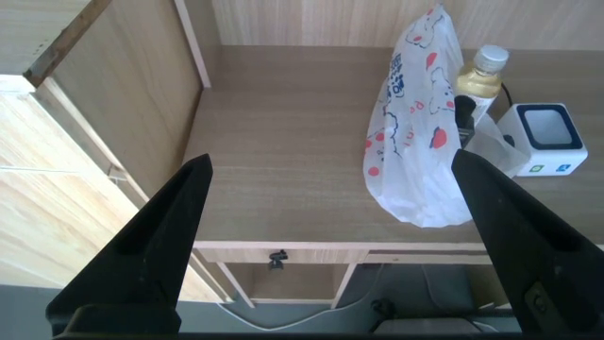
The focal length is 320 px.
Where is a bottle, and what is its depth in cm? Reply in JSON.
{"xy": [478, 79], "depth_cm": 43.8}
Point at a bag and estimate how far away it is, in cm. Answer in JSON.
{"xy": [411, 144], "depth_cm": 44.1}
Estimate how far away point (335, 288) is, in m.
0.93
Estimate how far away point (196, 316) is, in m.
1.05
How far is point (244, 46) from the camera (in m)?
0.71
